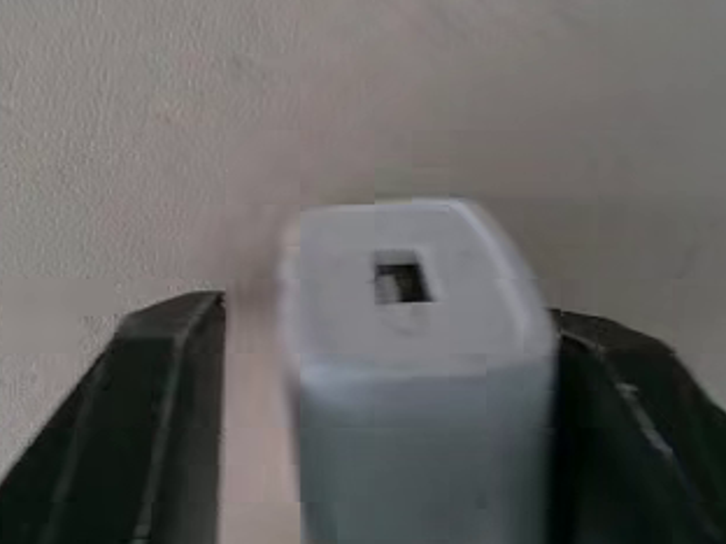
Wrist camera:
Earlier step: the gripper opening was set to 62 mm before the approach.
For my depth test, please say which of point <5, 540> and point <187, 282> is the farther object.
Point <187, 282>.
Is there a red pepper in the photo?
No, there is no red pepper in the photo.
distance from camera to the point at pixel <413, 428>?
Roughly 77 mm.
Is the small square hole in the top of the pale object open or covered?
Open
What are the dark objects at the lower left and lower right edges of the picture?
The gripper's fingers
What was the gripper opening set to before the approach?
The gripper opening was set to 62 mm.
